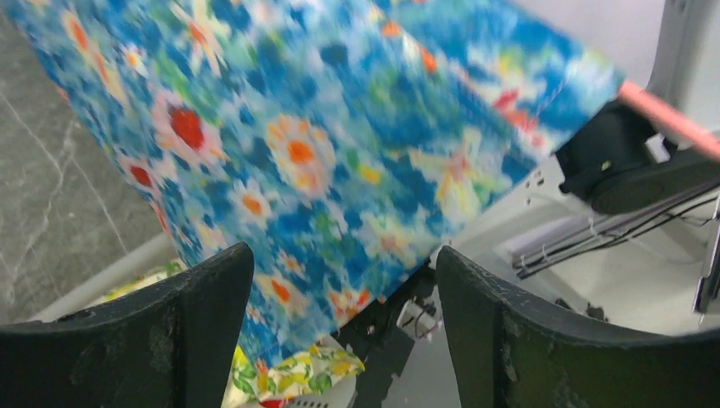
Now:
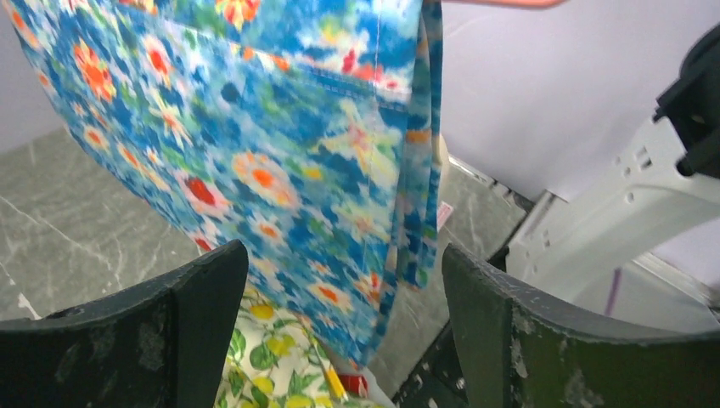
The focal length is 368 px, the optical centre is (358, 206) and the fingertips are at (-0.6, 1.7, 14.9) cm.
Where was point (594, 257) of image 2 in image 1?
[488, 238]
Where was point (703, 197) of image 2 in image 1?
[567, 207]
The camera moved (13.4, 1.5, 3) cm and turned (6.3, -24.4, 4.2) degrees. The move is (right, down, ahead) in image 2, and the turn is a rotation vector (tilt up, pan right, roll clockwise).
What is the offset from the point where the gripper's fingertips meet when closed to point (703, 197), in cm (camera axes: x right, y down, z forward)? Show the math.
Match in image 1: (567, 207)
Lens distortion: small
With the camera's turn undone = (567, 207) rotated by (-6.3, 24.4, -4.2) degrees = (868, 228)
Disparity in x = 868 - 703 = 165 px
Pixels from centre = 868 - 358 = 510 px
Depth = (focal length · move right - pixels from centre · move ahead) / disparity = (368 · 13.4 - 510 · 3) / 165 = (4931.2 - 1530) / 165 = 3401.2 / 165 = 20.6 cm
Right of the camera ≈ 19.6 cm
Down from the camera ≈ -0.5 cm
From the fingertips = (right, down, depth) - fingertips = (19.6, -0.5, 20.6) - (-0.6, 1.7, 14.9) = (20.2, -2.2, 5.7) cm
Is that point where the fingertips would close? no
